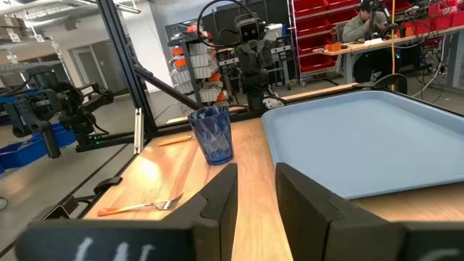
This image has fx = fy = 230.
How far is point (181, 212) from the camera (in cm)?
6.2
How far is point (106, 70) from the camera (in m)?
4.249
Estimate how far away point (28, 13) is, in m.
3.698
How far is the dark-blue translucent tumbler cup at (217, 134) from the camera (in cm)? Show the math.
True size ≈ 7.2 cm
Endpoints: (198, 141), (231, 130)
Size in pixels = sqrt((231 - 198)^2 + (141 - 130)^2) = 35 px
Distance = focal length * true size / size in pixels = 230 * 7.2 / 35 = 47.3 cm
